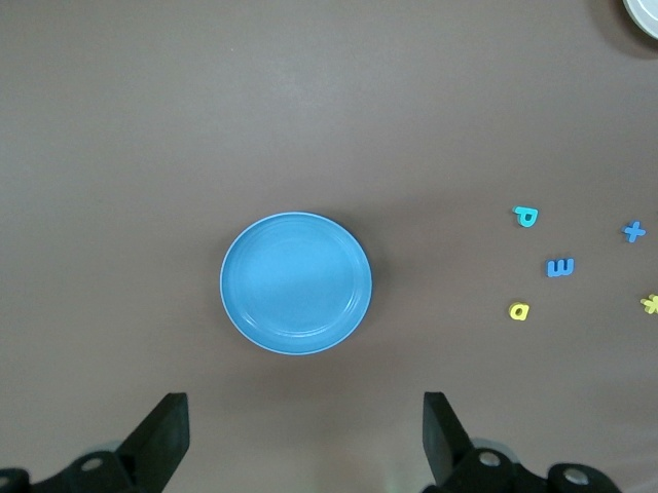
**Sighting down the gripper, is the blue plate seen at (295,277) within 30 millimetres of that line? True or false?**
False.

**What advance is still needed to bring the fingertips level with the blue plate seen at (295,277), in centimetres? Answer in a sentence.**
The axial distance from the jaws to the blue plate seen at (295,277) is 37.4 centimetres.

